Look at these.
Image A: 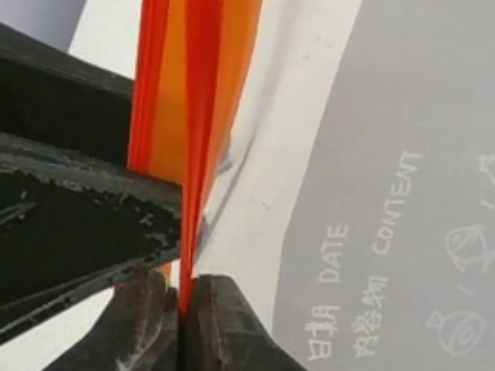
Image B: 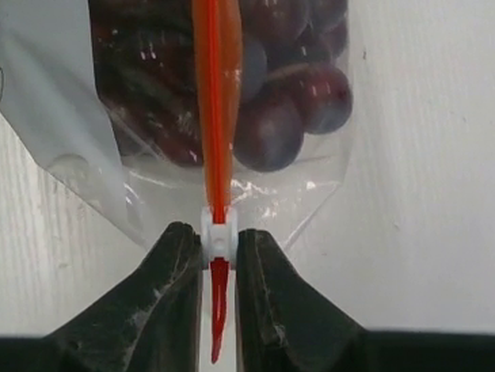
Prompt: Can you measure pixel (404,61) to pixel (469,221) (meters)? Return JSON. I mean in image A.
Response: {"result_m": 0.083}

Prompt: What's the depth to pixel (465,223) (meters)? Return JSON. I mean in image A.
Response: {"result_m": 0.358}

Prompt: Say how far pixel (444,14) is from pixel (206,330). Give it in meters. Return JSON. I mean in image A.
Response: {"result_m": 0.305}

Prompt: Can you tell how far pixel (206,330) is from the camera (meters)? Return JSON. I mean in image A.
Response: {"result_m": 0.111}

